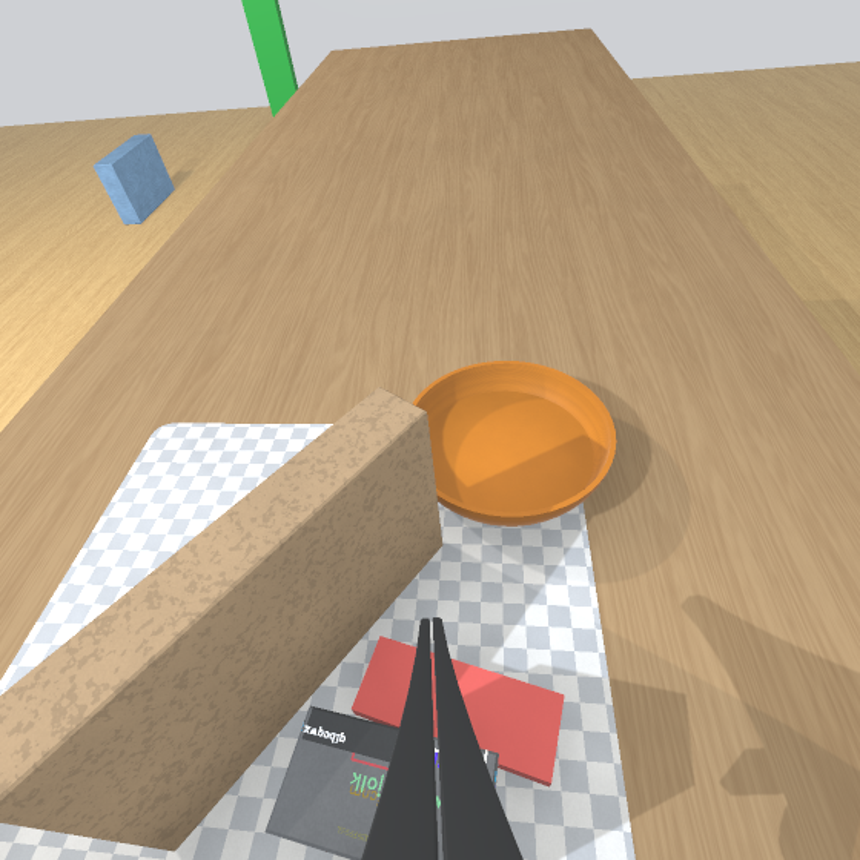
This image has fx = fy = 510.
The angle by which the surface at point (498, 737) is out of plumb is 90°.
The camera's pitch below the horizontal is 47°.
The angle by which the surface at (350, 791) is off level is 0°.
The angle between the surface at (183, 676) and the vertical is 0°.
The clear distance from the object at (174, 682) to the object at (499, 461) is 1.1 cm.
